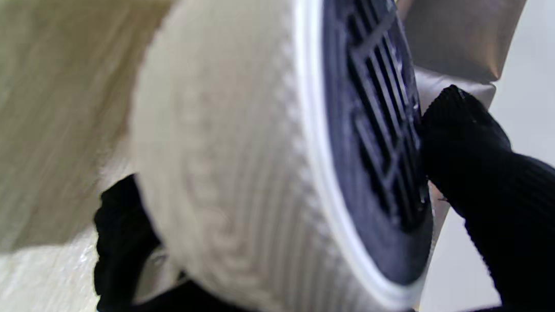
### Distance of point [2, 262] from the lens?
90 mm

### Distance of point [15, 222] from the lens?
89 mm

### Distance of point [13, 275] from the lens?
94 mm

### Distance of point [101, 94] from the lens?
98 mm

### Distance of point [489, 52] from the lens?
443 mm

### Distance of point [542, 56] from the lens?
415 mm

